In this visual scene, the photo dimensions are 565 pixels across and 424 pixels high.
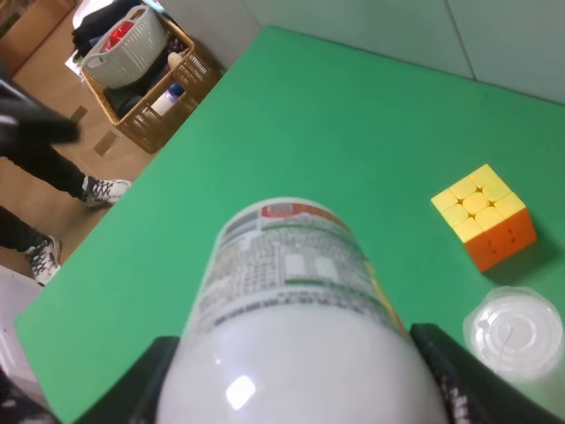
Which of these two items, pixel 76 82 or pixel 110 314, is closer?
pixel 110 314

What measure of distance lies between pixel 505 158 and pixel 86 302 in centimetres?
51.7

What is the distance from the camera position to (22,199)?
7.533 ft

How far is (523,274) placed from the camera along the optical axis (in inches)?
16.86

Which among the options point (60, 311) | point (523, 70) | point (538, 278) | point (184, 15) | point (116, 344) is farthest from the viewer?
point (184, 15)

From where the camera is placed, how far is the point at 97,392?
0.604 m

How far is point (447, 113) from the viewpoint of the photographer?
0.543 meters

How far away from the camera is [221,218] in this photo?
63.5cm

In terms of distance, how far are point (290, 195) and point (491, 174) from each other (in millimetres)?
235

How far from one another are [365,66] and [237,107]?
0.186 m

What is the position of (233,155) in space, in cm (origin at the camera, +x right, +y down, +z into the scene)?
(-6.4, -7.3, 68.1)

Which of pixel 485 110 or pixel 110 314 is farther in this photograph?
pixel 110 314

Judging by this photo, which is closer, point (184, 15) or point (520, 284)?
point (520, 284)

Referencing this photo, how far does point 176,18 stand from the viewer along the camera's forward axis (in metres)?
1.058

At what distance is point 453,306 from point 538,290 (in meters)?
0.065

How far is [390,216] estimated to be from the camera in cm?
51.8

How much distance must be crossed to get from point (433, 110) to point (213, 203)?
277mm

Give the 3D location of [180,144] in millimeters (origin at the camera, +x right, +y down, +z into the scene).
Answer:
(-144, -96, 750)

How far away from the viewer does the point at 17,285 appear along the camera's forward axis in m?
1.434

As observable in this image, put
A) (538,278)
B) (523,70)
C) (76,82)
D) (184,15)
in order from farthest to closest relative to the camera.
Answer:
(76,82) > (184,15) > (523,70) > (538,278)

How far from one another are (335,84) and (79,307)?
42.7cm

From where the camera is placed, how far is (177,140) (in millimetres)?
757

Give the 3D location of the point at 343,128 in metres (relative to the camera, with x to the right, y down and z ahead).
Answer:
(0.068, -0.095, 0.606)
